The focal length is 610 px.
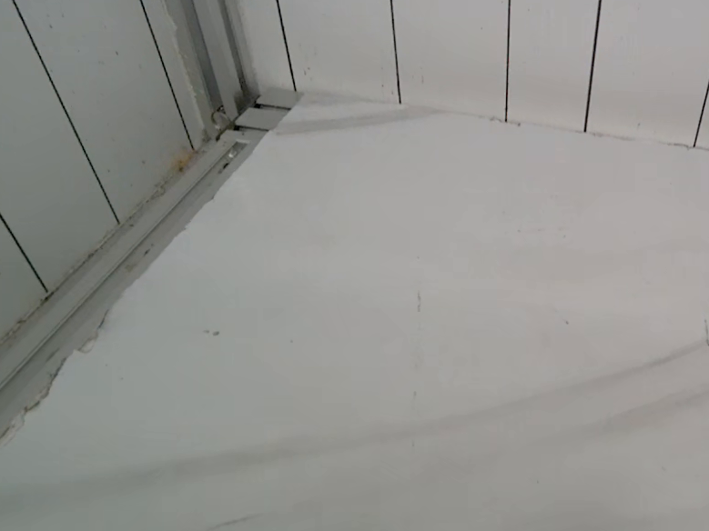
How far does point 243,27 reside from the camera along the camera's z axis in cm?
48.0

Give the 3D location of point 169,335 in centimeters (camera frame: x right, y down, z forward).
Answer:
(-6.9, 2.8, 28.4)

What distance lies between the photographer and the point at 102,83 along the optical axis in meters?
0.419

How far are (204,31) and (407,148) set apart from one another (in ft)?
0.577

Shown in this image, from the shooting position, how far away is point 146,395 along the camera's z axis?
263 millimetres

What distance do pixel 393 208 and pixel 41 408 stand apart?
16.3 cm

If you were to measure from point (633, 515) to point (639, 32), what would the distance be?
29.7cm

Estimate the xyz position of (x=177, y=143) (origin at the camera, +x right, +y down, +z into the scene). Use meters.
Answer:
(-0.108, -0.075, 0.474)

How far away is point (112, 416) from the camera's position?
0.257 meters

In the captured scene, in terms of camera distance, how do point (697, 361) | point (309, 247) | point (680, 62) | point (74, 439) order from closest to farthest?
1. point (697, 361)
2. point (74, 439)
3. point (309, 247)
4. point (680, 62)

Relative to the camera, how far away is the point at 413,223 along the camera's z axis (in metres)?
0.319

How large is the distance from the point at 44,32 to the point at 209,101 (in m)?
0.118

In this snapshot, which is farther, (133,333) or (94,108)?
(94,108)

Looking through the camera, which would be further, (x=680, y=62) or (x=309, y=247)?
(x=680, y=62)

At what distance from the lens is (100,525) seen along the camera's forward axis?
0.225m

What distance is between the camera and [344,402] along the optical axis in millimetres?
244

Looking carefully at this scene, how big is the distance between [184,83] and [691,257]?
1.165 feet

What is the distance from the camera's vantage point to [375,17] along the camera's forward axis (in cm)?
43.5

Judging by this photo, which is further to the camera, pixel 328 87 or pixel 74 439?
pixel 328 87

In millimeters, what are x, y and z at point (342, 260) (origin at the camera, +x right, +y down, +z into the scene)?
(-2, -1, 305)

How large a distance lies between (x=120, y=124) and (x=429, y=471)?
0.995 ft

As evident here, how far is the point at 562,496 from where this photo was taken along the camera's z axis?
197 mm

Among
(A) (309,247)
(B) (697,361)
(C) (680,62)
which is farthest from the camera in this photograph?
(C) (680,62)
